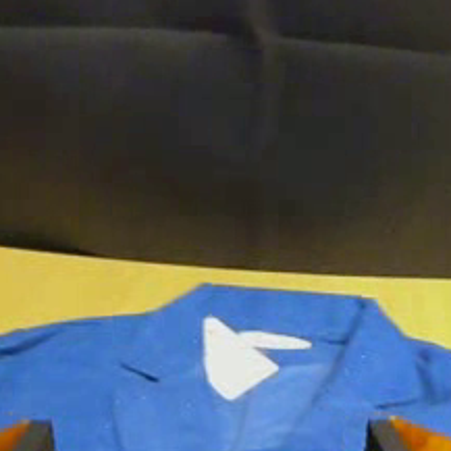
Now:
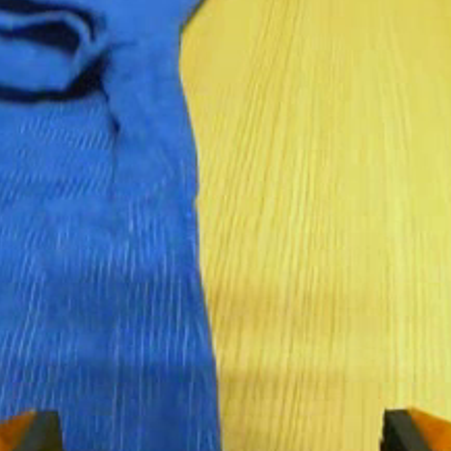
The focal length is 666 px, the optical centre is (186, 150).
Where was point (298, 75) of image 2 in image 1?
out of view
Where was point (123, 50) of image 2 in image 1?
out of view
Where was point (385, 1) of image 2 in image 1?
out of view
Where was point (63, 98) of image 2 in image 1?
out of view
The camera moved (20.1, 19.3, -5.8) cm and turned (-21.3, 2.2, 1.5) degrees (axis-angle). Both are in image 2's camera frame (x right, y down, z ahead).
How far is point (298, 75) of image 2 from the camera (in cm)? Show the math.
Same point in image 1: out of view, so can't triangulate
Estimated depth ≈ 41.0 cm
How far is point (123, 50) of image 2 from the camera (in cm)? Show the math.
Same point in image 1: out of view, so can't triangulate
Estimated depth ≈ 41.1 cm
